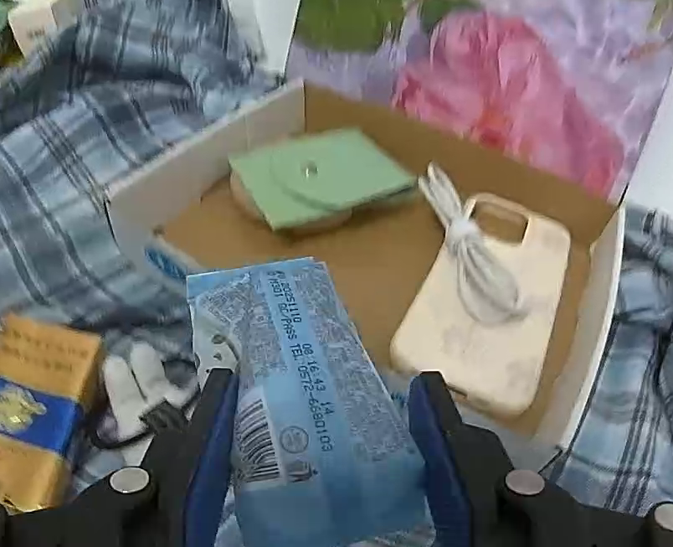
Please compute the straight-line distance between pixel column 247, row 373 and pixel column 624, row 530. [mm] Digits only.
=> 83
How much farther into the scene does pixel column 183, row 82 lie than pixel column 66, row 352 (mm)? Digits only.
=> 208
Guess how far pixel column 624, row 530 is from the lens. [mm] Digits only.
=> 66
